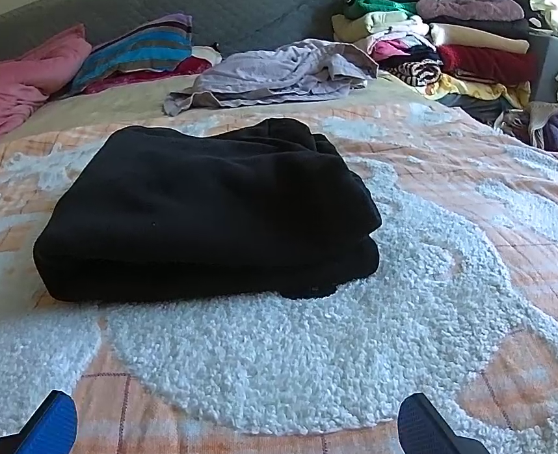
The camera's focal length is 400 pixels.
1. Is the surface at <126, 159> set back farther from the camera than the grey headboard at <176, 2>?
No.
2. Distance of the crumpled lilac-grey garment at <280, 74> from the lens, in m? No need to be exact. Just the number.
0.87
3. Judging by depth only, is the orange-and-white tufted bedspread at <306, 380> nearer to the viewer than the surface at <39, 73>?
Yes.
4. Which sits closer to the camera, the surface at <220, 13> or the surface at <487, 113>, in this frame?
surface at <487, 113>
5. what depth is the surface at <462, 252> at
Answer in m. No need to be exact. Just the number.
0.23
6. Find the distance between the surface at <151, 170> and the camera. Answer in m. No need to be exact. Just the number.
0.24
